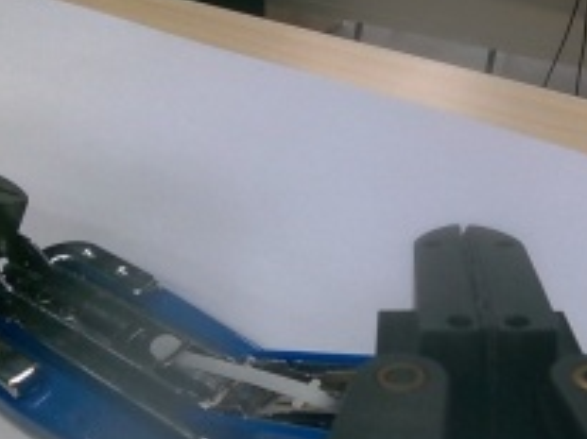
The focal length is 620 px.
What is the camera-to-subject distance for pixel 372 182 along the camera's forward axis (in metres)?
0.277

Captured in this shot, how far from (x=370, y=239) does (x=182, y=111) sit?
14.6 centimetres

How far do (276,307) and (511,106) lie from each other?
0.228 metres

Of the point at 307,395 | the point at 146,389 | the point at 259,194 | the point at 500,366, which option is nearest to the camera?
the point at 500,366

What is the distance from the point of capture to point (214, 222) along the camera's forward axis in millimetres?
264

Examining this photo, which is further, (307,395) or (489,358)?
(307,395)

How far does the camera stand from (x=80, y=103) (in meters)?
0.359

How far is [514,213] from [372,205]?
0.199 feet

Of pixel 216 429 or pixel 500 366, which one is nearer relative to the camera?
pixel 500 366

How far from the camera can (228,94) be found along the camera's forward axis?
1.169ft

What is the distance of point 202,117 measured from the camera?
0.337 metres

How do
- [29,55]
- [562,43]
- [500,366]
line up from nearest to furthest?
[500,366], [29,55], [562,43]

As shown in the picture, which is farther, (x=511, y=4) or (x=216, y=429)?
(x=511, y=4)

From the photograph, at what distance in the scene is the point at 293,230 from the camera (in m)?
0.255

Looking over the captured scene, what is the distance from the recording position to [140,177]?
0.297 meters

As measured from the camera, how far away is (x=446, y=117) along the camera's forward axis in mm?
318

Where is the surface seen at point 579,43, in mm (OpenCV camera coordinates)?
(619, -385, 1261)

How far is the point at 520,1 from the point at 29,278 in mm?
1309

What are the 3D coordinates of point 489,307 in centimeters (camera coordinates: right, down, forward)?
(2.6, 1.2, 7.9)

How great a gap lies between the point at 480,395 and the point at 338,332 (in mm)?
136

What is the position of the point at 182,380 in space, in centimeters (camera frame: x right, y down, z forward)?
(-2.7, 4.1, 16.3)

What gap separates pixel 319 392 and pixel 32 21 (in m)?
0.399

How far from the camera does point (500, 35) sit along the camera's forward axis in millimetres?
1346
